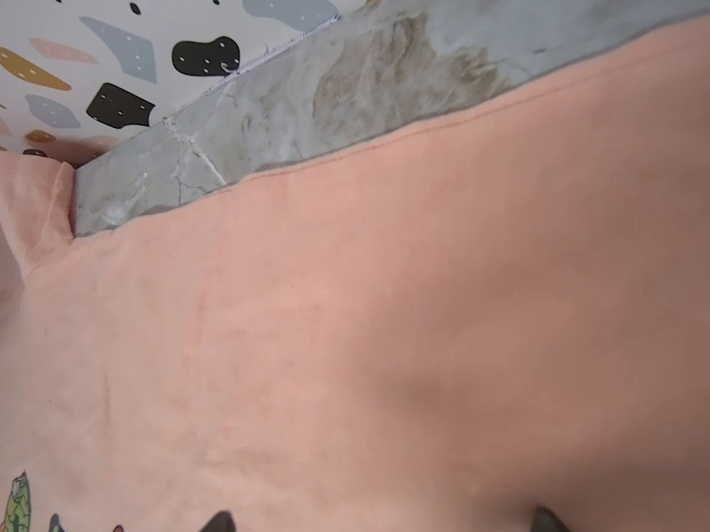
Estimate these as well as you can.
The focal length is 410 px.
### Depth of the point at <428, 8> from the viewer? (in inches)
Depth: 5.9 inches.

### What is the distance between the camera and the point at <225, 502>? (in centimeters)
Maybe 15.9 centimeters.

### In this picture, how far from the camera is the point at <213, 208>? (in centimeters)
Estimated at 21.0 centimeters.

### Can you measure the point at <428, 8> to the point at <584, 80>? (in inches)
Roughly 2.6 inches.

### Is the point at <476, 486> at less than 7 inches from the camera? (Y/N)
Y

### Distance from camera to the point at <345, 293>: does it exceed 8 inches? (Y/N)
N

